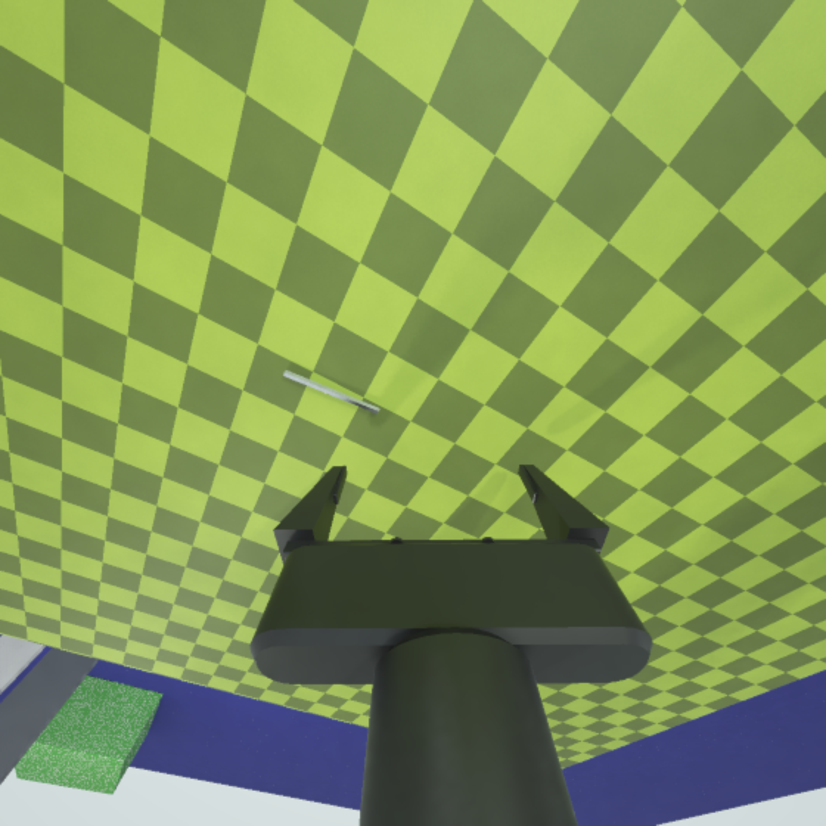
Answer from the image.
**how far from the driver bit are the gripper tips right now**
7.0 cm

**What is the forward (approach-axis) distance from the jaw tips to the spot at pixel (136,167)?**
1.3 cm

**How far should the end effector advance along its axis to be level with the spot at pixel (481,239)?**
1.0 cm

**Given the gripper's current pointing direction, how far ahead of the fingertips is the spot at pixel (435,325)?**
1.1 cm

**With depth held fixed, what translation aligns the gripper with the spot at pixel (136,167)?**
12.1 cm to the left and 13.8 cm up

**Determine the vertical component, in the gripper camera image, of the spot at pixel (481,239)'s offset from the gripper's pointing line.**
11.3 cm up

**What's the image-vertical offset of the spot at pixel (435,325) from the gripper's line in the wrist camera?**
7.7 cm up

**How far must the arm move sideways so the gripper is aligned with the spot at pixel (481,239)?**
1.8 cm to the right

